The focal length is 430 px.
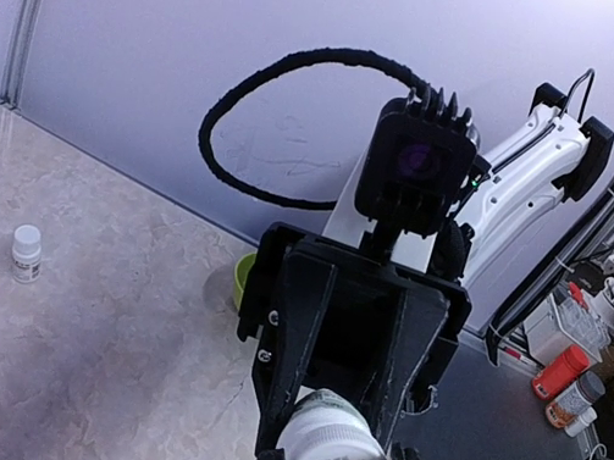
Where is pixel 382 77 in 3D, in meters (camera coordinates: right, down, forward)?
(0.105, -0.217, 0.582)

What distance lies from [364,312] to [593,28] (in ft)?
1.922

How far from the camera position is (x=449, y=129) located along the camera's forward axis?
13.3 centimetres

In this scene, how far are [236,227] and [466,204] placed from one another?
0.489m

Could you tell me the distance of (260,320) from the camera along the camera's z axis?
19.9 centimetres

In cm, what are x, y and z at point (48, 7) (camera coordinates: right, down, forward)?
(-46.5, -40.0, 60.7)

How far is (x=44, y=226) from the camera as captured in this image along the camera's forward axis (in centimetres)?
47.7

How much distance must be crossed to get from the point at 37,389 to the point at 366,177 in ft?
1.167

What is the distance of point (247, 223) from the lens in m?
0.735

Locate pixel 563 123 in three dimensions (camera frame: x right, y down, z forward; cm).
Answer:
(23.9, -10.3, 34.8)

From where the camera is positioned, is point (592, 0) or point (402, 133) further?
point (592, 0)

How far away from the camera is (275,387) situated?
128mm

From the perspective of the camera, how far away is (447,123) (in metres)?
0.134

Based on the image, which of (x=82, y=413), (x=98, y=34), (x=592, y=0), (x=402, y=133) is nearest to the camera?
(x=402, y=133)

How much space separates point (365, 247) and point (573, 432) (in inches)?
27.28

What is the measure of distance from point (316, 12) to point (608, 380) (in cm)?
332.3

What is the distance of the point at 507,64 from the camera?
53.3 centimetres

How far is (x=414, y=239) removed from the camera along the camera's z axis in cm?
19.3

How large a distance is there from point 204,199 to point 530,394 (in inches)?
26.43

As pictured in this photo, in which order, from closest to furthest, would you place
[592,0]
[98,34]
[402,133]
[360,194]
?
[402,133] < [360,194] < [592,0] < [98,34]

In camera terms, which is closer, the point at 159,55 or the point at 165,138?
the point at 159,55

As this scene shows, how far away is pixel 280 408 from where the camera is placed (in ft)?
0.400

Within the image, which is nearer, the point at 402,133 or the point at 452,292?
the point at 402,133
